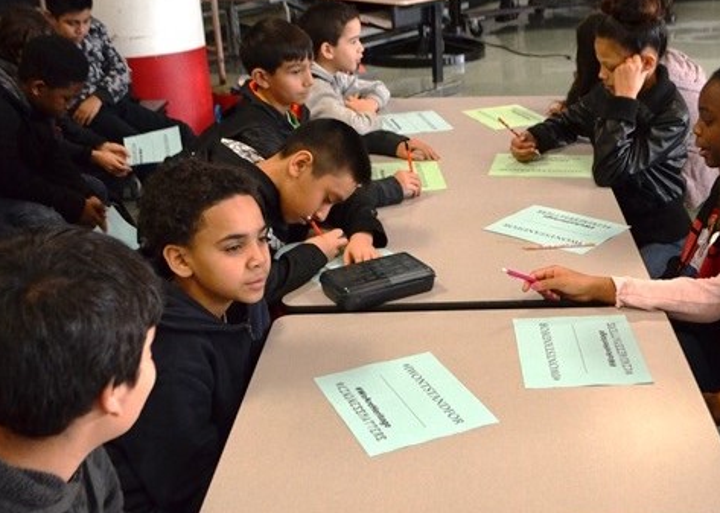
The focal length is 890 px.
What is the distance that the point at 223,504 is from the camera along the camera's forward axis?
1.08m

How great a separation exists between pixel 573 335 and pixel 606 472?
0.38 meters

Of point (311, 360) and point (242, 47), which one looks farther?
point (242, 47)

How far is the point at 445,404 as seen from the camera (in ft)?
4.10

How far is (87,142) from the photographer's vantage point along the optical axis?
3.35 m

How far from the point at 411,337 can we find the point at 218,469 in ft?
1.42

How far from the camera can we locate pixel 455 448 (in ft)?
3.78

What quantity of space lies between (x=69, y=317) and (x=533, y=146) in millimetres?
1661

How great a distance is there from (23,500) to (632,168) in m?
1.62

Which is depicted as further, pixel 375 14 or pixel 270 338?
pixel 375 14

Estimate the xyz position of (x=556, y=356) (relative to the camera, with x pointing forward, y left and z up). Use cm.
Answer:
(136, -30, -16)

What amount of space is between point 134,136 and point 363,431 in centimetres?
229

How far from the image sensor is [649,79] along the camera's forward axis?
2.23 m

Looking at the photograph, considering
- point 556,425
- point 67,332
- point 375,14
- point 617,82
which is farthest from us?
point 375,14

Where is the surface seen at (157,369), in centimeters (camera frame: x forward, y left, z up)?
(130, 29, -16)

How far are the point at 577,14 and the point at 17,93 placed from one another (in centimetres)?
553

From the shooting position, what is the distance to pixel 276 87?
7.78ft

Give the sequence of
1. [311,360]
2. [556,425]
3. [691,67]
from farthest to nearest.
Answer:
1. [691,67]
2. [311,360]
3. [556,425]

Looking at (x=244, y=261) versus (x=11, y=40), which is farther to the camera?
(x=11, y=40)

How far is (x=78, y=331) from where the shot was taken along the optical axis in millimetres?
862

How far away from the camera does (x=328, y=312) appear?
5.24 feet

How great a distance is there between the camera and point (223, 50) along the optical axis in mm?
5375

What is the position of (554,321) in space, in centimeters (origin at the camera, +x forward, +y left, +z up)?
(148, -33, -11)
